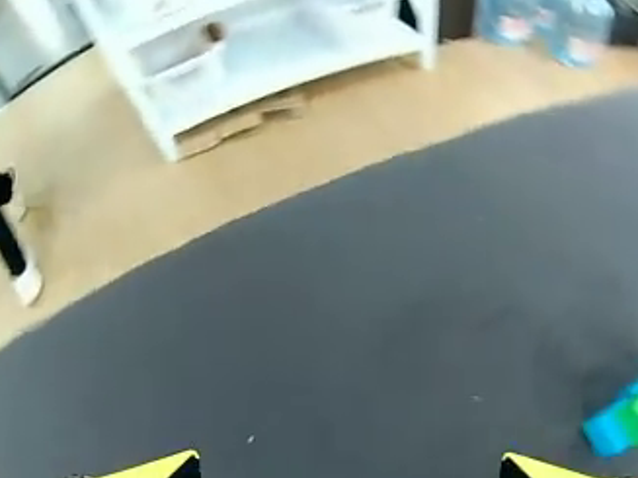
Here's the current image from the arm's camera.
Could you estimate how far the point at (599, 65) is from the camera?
161.5 cm
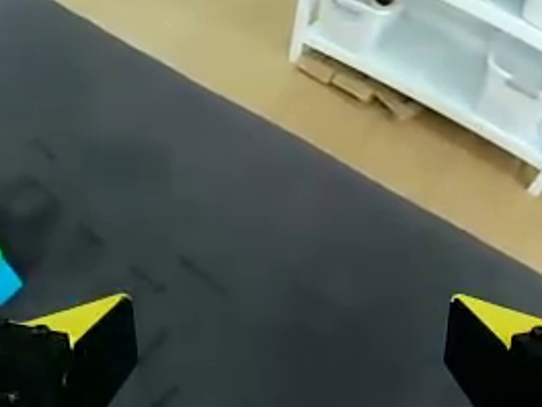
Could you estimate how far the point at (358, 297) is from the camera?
35.2 cm
